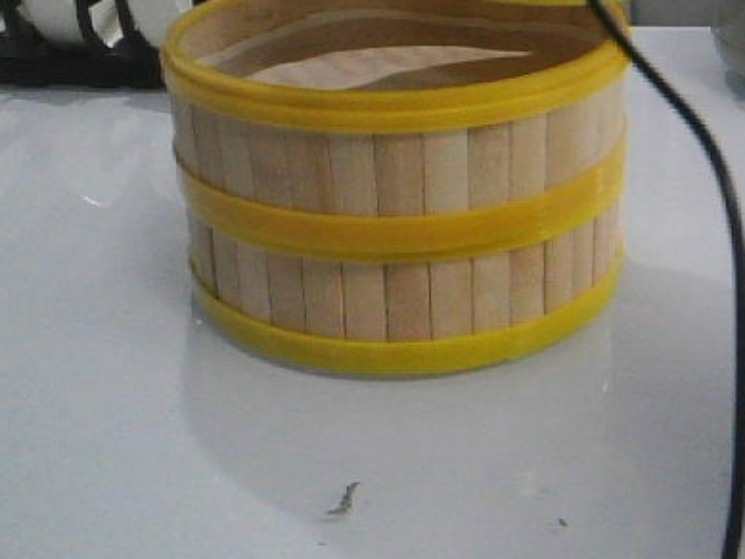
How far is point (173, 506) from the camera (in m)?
0.336
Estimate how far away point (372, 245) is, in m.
0.374
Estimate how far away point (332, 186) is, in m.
0.366
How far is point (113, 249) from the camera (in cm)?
52.1
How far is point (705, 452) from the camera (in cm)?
36.1
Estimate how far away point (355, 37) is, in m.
0.544
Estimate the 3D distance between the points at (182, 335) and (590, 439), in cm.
19.6
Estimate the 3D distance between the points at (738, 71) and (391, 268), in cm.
44.1
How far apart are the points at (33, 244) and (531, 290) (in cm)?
29.8
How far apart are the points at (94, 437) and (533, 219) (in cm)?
19.5
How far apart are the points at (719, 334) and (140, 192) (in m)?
0.364
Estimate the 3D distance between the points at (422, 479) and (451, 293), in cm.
7.8
